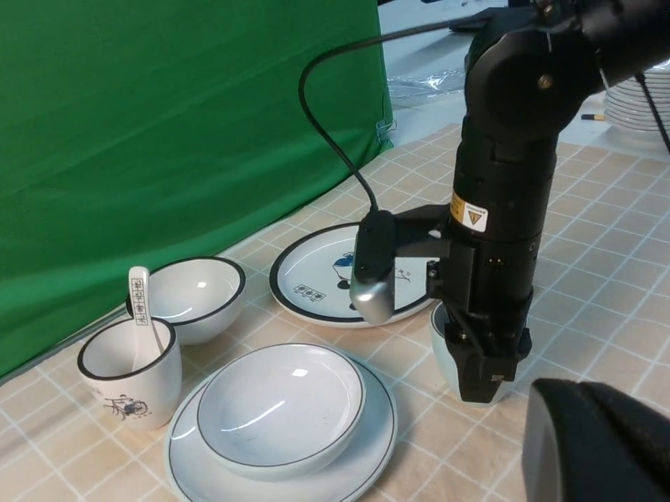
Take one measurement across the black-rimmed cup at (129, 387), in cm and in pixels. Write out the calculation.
Actual span ~ 8.8 cm
Edges: (128, 319), (131, 427)
Span in the image = sqrt((131 - 128)**2 + (427 - 319)**2) = 108 px
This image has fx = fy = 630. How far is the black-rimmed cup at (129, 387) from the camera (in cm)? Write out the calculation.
Depth = focal length * actual span / span in the image = 630 * 8.8 / 108 = 51.3 cm
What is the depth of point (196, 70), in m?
0.683
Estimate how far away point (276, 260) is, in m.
0.687
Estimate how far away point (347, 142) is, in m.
0.886
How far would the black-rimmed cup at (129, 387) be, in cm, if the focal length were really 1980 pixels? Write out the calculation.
Depth = focal length * actual span / span in the image = 1980 * 8.8 / 108 = 161.3 cm
